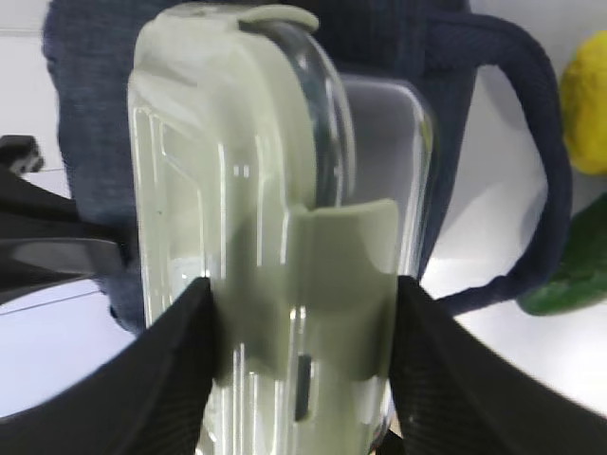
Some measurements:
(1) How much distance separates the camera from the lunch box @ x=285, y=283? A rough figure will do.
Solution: Approximately 93 mm.
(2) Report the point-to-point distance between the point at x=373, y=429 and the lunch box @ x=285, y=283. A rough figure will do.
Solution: Approximately 50 mm.
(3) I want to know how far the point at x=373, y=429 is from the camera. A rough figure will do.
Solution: Approximately 115 mm.
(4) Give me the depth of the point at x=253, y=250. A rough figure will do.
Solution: Approximately 98 mm.
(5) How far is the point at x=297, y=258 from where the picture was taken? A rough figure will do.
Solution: Approximately 90 mm.
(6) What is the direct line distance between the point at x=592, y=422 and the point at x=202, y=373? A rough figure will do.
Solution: Approximately 72 mm.
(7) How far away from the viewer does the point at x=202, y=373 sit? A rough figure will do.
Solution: Approximately 101 mm.
